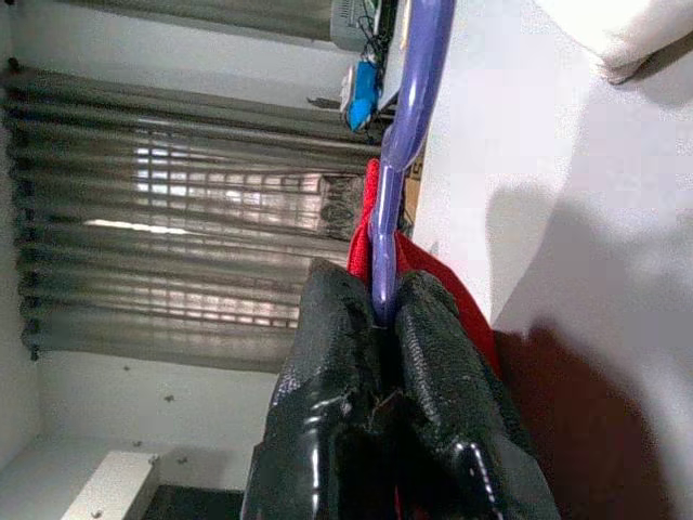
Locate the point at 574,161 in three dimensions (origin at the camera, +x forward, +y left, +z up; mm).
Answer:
(223, -116, 49)

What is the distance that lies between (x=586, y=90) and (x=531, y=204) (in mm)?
70

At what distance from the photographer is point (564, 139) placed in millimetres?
235

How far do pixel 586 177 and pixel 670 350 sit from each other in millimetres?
95

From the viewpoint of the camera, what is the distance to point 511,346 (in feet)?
0.880

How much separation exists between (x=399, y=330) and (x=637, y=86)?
6.99 inches

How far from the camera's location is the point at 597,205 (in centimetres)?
20.0

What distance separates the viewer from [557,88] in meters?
0.249

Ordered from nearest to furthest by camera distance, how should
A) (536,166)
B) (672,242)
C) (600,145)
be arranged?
(672,242) < (600,145) < (536,166)

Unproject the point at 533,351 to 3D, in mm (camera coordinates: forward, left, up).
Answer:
(241, -102, -51)

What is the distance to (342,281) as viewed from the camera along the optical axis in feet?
0.257

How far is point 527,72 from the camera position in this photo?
29.5 centimetres

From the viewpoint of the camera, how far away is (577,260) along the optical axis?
20.9cm

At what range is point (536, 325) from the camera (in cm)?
24.0

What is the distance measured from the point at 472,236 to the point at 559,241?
0.470 ft

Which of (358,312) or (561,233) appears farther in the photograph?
(561,233)

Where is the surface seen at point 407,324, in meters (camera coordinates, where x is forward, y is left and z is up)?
(0.071, -0.010, -0.011)

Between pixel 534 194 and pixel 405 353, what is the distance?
22.7 cm

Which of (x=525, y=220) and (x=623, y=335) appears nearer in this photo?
(x=623, y=335)

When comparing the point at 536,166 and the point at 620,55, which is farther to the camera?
the point at 536,166

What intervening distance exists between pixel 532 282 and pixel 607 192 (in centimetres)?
7.3

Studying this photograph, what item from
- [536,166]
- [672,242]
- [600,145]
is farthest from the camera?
[536,166]

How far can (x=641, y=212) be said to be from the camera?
172 millimetres
